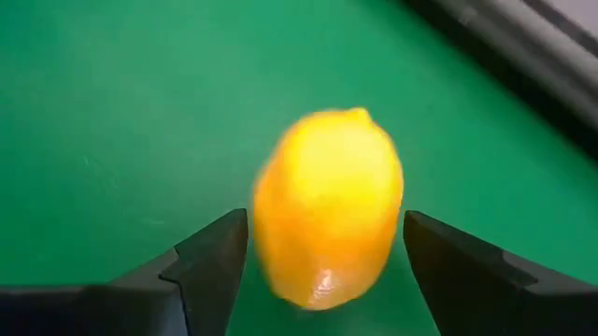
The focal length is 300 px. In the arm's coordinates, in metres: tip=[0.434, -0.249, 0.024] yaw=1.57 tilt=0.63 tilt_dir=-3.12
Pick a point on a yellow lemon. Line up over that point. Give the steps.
Yellow lemon: pixel (329, 189)
Where the gripper would land: (330, 220)
Offset right in the image ≈ -0.002 m
Offset up in the image ≈ 0.007 m
Image right, in the arm's axes = (cos(yaw), sin(yaw)) = (cos(1.57), sin(1.57)) = (0.001, 1.000)
Image up, in the arm's axes = (-sin(yaw), cos(yaw)) = (-1.000, 0.001)
Move = offset right × image right + offset up × image up = -0.002 × (0.001, 1.000) + 0.007 × (-1.000, 0.001) = (-0.007, -0.002) m
Target = tip + move = (0.434, -0.249) + (-0.007, -0.002) = (0.427, -0.251) m
Length of the move = √((-0.007)² + (-0.002)²) = 0.007 m
Lined up already (within 0.02 m)? 0.007 < 0.02, so yes
